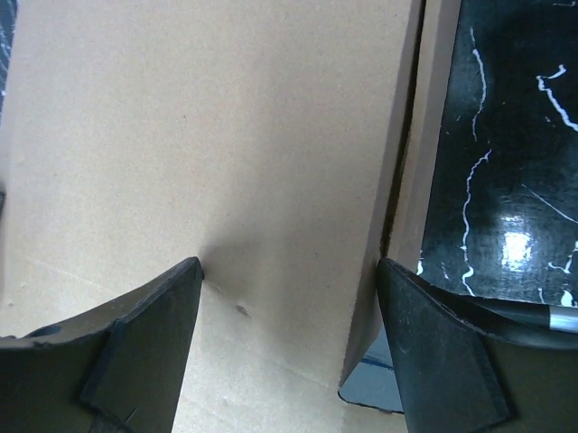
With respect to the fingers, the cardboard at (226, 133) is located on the left.
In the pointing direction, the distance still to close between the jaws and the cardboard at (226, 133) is 3.7 centimetres.
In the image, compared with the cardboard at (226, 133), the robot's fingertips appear lower.
